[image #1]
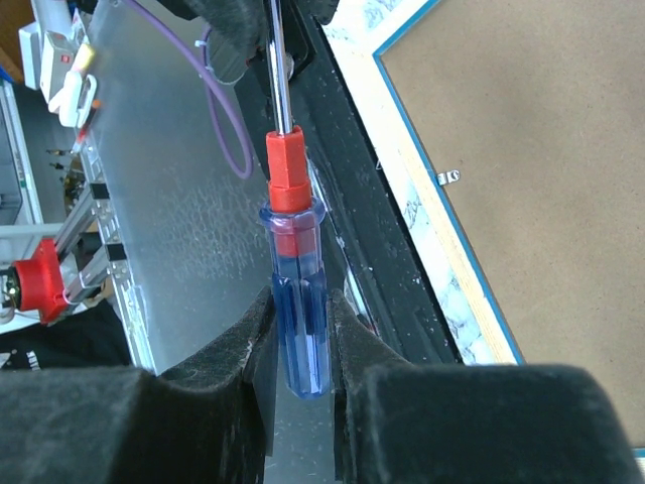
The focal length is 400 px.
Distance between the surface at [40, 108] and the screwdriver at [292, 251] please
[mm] 2467 mm
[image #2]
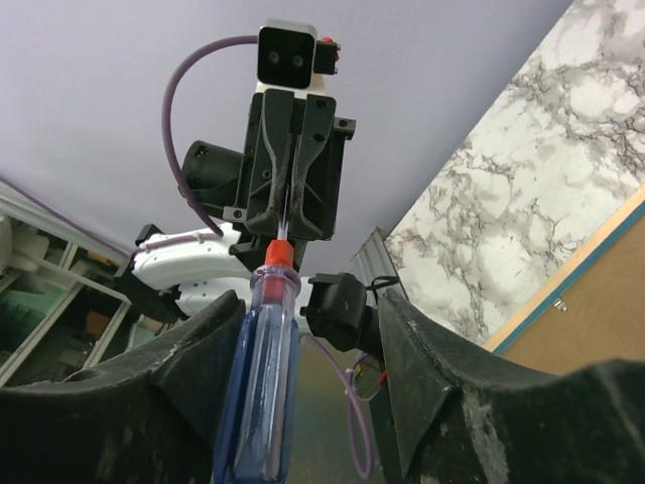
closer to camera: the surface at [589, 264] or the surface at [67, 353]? The surface at [589, 264]
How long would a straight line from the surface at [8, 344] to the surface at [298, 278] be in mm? 2671 mm
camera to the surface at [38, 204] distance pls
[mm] 716 mm
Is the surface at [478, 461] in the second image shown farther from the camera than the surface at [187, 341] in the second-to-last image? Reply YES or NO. NO
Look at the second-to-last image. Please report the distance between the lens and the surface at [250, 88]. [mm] 421 mm
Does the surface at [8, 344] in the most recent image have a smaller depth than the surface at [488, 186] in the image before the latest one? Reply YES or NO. NO
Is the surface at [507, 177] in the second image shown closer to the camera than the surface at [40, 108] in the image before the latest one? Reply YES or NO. YES
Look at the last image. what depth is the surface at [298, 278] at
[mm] 158 mm
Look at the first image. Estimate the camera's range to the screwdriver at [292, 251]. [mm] 123 mm
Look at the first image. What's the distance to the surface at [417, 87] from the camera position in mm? 289 mm
